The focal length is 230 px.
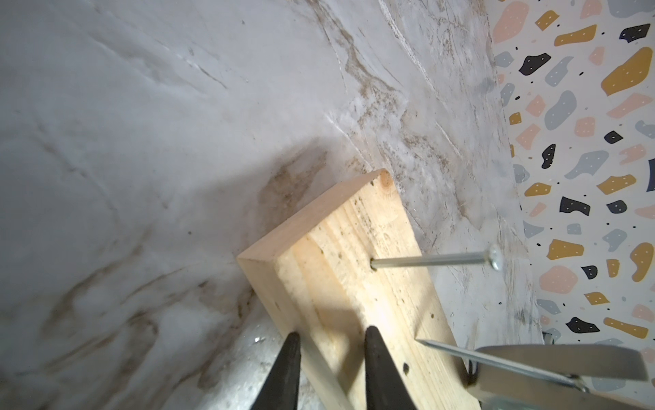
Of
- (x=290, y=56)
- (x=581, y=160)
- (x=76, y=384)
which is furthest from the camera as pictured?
(x=581, y=160)

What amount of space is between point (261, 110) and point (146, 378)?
4.50 inches

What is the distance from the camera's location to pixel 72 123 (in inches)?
2.98

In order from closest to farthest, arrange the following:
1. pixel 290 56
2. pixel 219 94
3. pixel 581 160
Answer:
pixel 219 94
pixel 290 56
pixel 581 160

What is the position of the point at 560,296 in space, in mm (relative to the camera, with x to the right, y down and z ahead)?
(491, 159, 475)

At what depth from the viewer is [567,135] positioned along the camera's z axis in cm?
42.3

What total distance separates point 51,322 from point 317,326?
0.081 metres

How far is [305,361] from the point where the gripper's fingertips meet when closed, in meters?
0.017

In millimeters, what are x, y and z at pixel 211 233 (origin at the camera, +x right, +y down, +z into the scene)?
(-48, 8, 98)

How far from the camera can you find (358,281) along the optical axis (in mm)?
94

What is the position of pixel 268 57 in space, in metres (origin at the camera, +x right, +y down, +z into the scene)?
(-0.030, -0.078, 0.124)

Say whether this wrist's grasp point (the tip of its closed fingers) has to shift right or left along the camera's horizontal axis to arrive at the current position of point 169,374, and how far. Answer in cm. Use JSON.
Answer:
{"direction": "left", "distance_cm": 5.7}

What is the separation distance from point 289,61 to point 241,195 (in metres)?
0.080

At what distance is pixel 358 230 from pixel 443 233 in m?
0.167

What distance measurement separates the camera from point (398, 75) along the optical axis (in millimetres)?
205

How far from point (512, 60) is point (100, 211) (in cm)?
64.9

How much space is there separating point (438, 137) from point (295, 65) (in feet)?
0.575

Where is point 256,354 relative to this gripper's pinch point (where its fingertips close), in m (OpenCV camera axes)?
(-0.030, 0.009, 0.009)

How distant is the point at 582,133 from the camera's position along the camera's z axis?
0.411 meters

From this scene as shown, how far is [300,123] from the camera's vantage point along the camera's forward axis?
13.2cm

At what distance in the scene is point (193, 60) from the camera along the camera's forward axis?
3.95 inches

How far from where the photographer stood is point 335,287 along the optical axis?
87mm

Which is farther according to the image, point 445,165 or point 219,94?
point 445,165

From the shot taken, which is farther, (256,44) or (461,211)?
(461,211)

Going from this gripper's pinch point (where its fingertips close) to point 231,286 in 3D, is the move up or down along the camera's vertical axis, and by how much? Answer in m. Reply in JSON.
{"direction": "up", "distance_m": 0.020}

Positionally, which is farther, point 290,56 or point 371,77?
point 371,77

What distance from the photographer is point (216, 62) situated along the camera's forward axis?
0.106 metres
